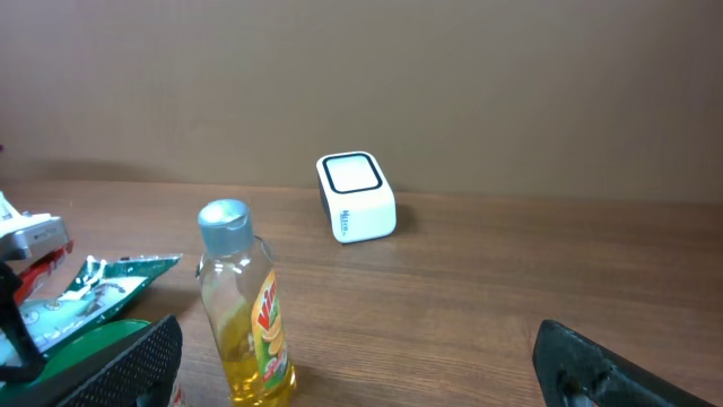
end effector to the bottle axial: 0.115 m.
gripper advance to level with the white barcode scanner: 0.371 m.
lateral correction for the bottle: Left.
